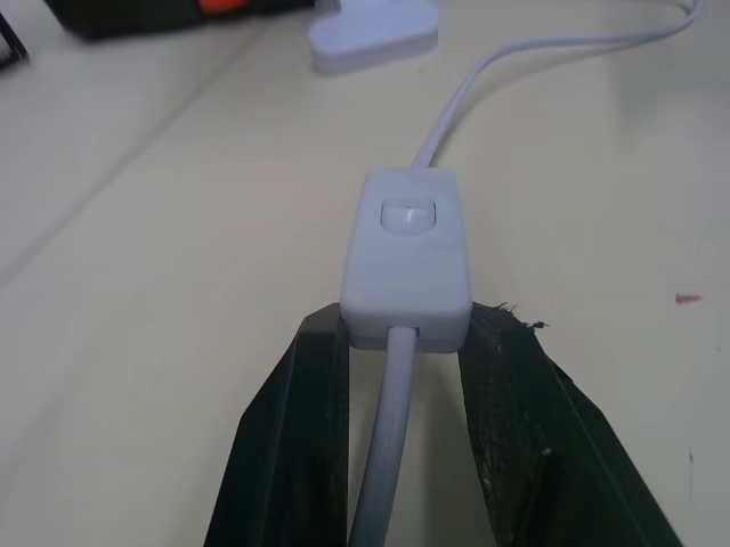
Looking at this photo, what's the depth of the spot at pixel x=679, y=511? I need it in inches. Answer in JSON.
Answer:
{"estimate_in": 3.7}
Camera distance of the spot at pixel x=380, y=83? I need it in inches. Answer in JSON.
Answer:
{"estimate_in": 8.8}
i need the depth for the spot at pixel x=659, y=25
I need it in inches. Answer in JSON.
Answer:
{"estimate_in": 8.8}
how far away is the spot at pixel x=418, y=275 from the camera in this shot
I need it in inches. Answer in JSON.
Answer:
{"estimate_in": 3.4}
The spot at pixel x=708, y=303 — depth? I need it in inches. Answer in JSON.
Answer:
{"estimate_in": 4.9}
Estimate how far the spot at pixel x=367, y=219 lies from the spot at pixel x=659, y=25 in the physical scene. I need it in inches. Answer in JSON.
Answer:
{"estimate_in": 8.9}
